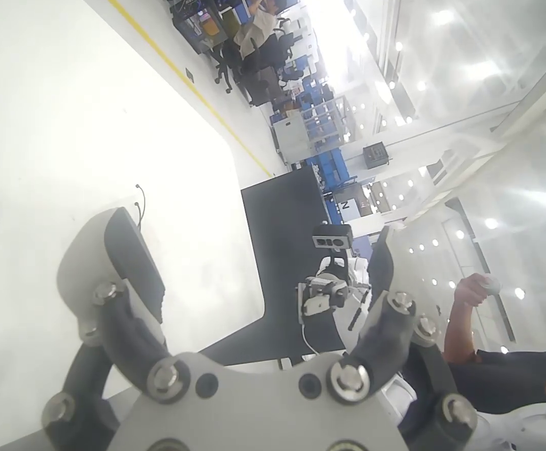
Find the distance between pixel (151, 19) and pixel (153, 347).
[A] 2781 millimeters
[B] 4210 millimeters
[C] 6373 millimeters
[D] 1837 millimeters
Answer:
A
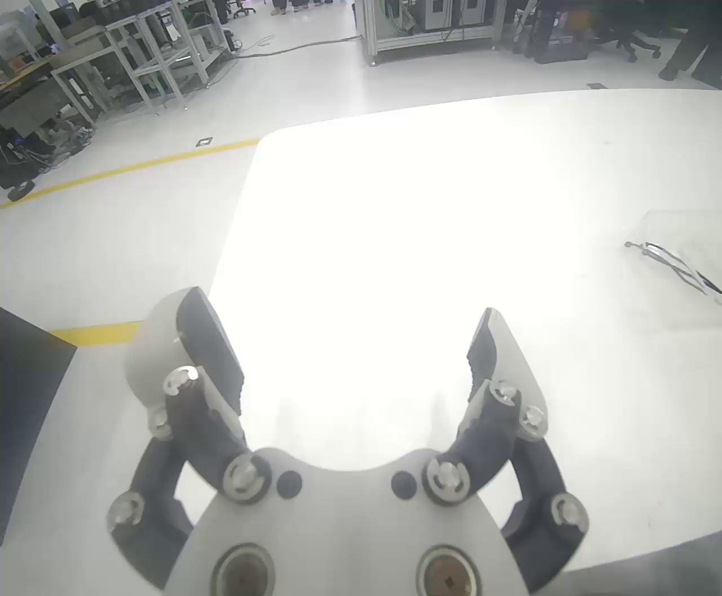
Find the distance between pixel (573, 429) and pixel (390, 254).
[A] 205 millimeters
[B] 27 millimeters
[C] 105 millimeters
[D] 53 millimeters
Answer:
A
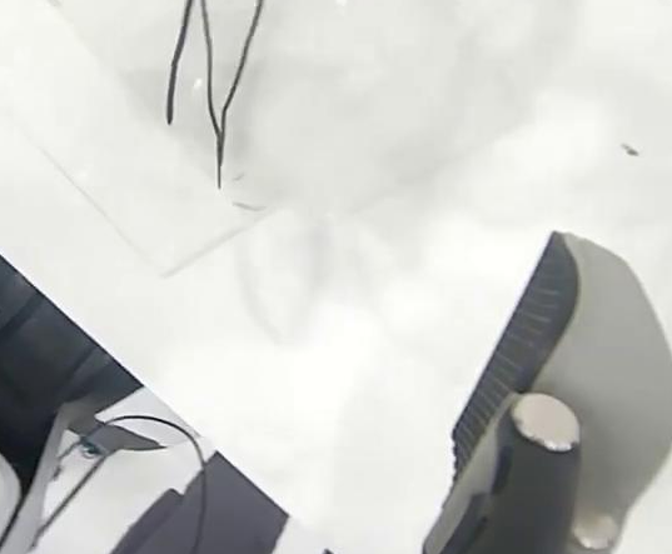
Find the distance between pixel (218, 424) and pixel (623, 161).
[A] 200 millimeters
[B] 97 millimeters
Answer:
A
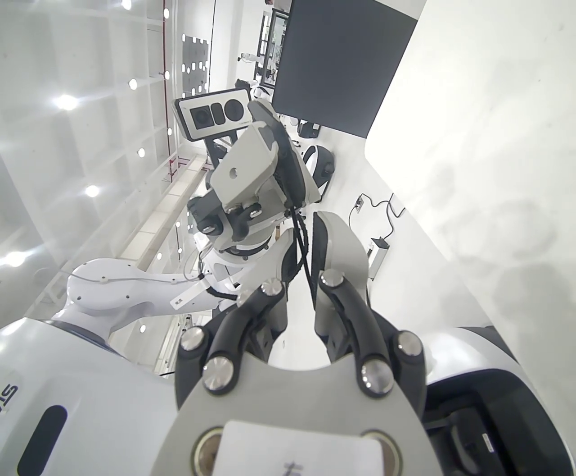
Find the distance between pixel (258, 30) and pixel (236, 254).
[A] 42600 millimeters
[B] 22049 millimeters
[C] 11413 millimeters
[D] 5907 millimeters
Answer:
D
